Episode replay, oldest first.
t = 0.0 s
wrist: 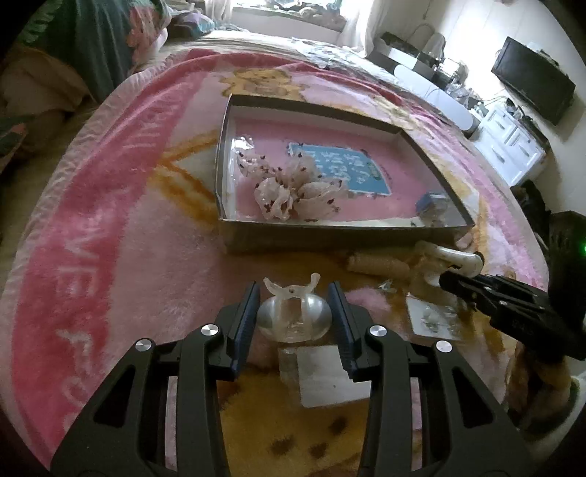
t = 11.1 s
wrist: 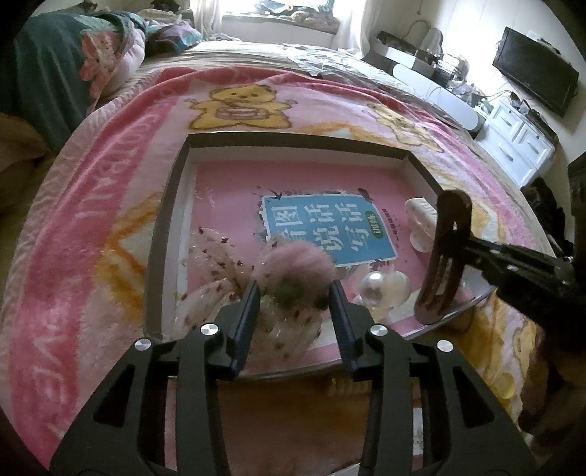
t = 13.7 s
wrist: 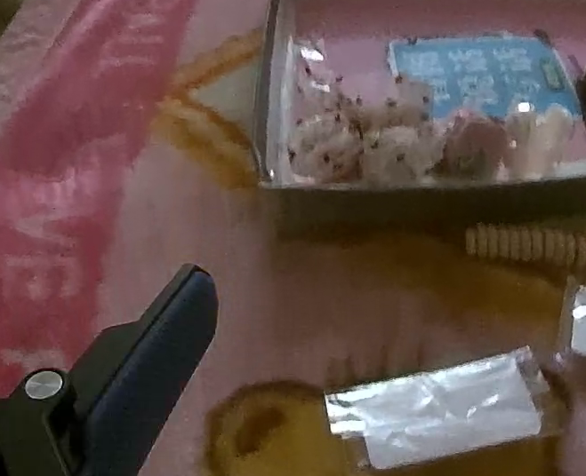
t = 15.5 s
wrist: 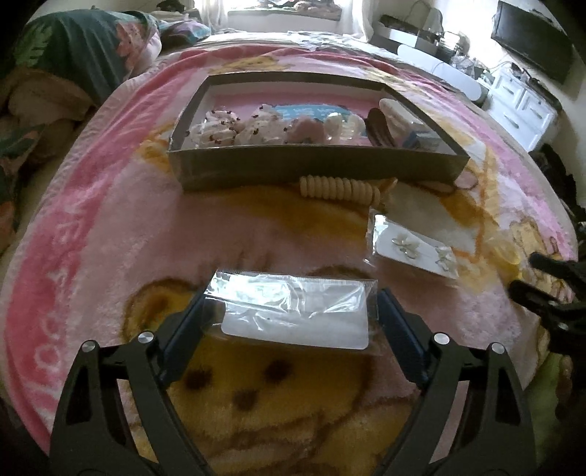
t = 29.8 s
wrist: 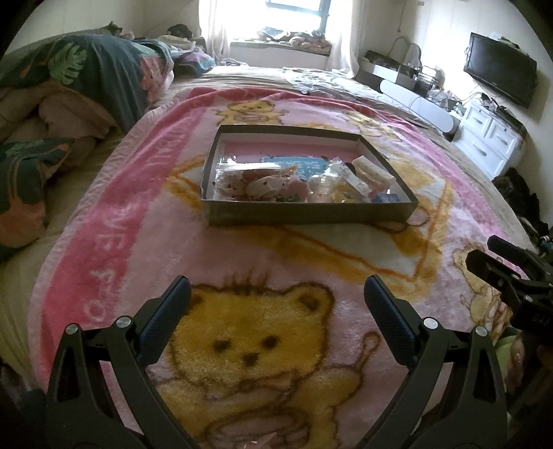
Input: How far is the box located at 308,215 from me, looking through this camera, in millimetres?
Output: 247 millimetres
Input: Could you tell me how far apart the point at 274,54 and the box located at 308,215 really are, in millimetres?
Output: 2841 millimetres
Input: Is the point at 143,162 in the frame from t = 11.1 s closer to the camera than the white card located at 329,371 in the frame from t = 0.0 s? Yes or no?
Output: No
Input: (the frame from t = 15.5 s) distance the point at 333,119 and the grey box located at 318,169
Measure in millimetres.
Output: 52 millimetres
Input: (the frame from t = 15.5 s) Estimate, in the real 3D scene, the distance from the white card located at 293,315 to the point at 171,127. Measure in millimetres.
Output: 271 millimetres
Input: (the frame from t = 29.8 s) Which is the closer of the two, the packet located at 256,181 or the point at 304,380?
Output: The point at 304,380
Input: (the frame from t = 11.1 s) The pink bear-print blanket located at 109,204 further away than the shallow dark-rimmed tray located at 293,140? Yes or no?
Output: No
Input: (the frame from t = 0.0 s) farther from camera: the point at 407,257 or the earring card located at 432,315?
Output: The point at 407,257
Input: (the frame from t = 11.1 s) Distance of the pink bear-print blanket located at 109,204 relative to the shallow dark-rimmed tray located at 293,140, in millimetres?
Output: 220 millimetres
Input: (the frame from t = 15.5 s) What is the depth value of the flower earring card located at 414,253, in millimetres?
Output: 128 millimetres
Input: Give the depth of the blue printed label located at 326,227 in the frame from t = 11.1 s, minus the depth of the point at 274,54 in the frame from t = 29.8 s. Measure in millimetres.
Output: -1926 millimetres
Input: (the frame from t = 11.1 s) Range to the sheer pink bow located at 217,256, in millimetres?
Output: 145 millimetres
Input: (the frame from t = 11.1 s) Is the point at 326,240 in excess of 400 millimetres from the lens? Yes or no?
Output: No
